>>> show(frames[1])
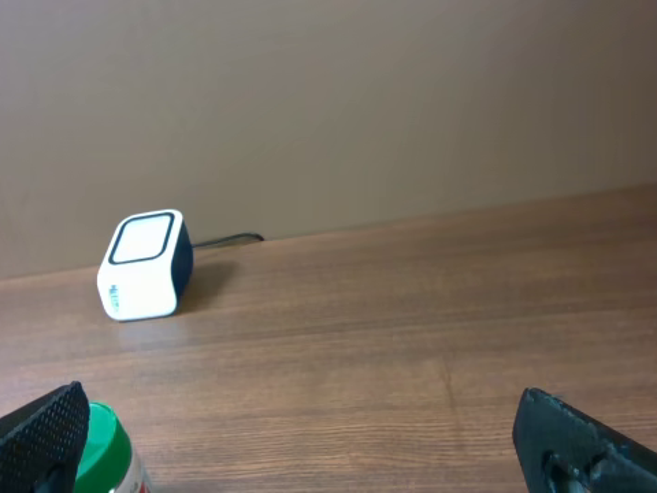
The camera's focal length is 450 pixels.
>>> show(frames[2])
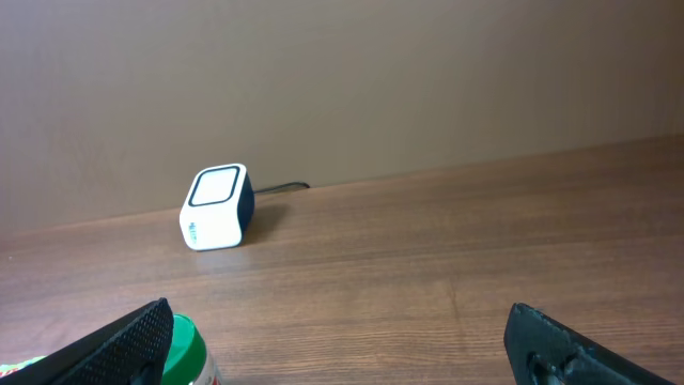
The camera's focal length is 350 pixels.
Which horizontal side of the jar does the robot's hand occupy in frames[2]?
right
